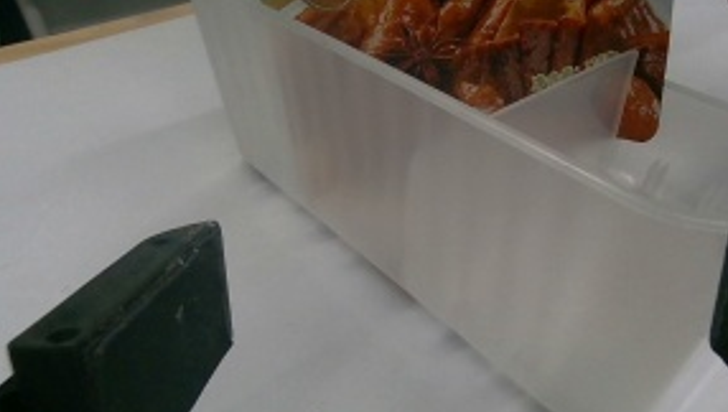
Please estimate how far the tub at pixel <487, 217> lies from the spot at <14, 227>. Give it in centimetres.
Estimated: 22.2 cm.

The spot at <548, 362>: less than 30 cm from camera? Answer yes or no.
Yes

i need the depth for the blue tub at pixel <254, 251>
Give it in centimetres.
The camera can't see the blue tub from here.

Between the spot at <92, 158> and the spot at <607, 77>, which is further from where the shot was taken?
The spot at <92, 158>, it's more distant.

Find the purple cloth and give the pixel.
I don't see a purple cloth.

